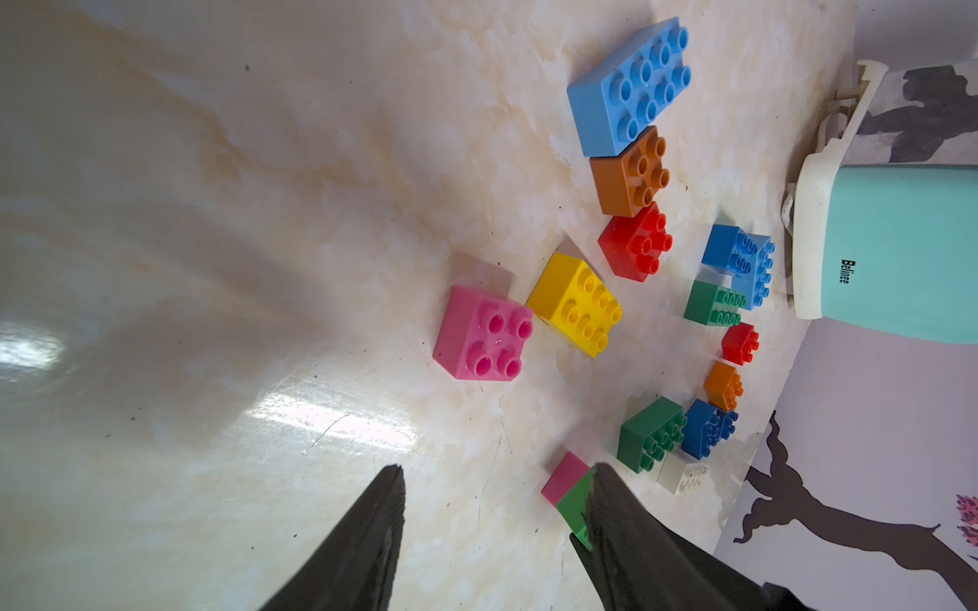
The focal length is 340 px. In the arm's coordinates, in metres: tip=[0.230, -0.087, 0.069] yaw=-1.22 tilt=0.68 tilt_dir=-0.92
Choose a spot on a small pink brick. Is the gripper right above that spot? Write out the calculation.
Small pink brick: at (487, 325)
Going straight down, the gripper lands at: (406, 394)
Gap right in the image ≈ 0.023 m
Gap up in the image ≈ 0.030 m
Image right, in the arm's axes = (cos(yaw), sin(yaw)) = (cos(-1.22), sin(-1.22)) = (0.344, -0.939)
Image up, in the arm's axes = (-sin(yaw), cos(yaw)) = (0.939, 0.344)
Move = gap right × image right + gap up × image up = 0.023 × (0.344, -0.939) + 0.030 × (0.939, 0.344) = (0.036, -0.011) m
New position = tip + move = (0.230, -0.087) + (0.036, -0.011) = (0.266, -0.098) m
Distance to move = √(0.036² + (-0.011)²) = 0.038 m
Lined up (within 0.02 m)? 0.038 ≥ 0.02, so no
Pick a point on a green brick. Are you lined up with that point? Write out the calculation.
Green brick: at (650, 436)
Going straight down, the gripper lands at: (406, 394)
Gap right in the image ≈ 0.180 m
Gap up in the image ≈ -0.093 m
Image right, in the arm's axes = (cos(yaw), sin(yaw)) = (cos(-1.22), sin(-1.22)) = (0.344, -0.939)
Image up, in the arm's axes = (-sin(yaw), cos(yaw)) = (0.939, 0.344)
Move = gap right × image right + gap up × image up = 0.180 × (0.344, -0.939) + (-0.093) × (0.939, 0.344) = (-0.025, -0.201) m
New position = tip + move = (0.230, -0.087) + (-0.025, -0.201) = (0.205, -0.288) m
Distance to move = √((-0.025)² + (-0.201)²) = 0.203 m
Lined up (within 0.02 m)? 0.203 ≥ 0.02, so no
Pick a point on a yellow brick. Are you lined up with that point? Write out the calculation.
Yellow brick: at (572, 300)
Going straight down, the gripper lands at: (406, 394)
Gap right in the image ≈ 0.076 m
Gap up in the image ≈ 0.028 m
Image right, in the arm's axes = (cos(yaw), sin(yaw)) = (cos(-1.22), sin(-1.22)) = (0.344, -0.939)
Image up, in the arm's axes = (-sin(yaw), cos(yaw)) = (0.939, 0.344)
Move = gap right × image right + gap up × image up = 0.076 × (0.344, -0.939) + 0.028 × (0.939, 0.344) = (0.052, -0.062) m
New position = tip + move = (0.230, -0.087) + (0.052, -0.062) = (0.282, -0.149) m
Distance to move = √(0.052² + (-0.062)²) = 0.081 m
Lined up (within 0.02 m)? 0.081 ≥ 0.02, so no
